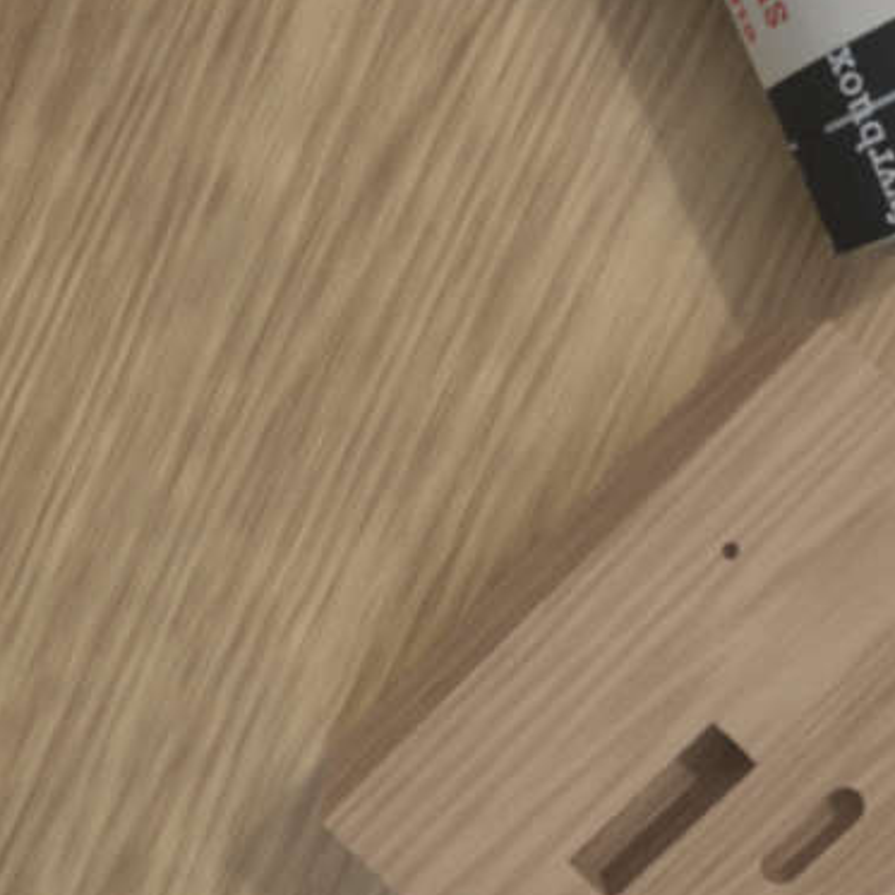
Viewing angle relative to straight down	4 deg
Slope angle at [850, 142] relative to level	54 deg
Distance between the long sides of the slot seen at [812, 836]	1 cm
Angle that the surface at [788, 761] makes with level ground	0 deg
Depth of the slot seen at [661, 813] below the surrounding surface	2 cm
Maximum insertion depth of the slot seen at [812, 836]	1 cm
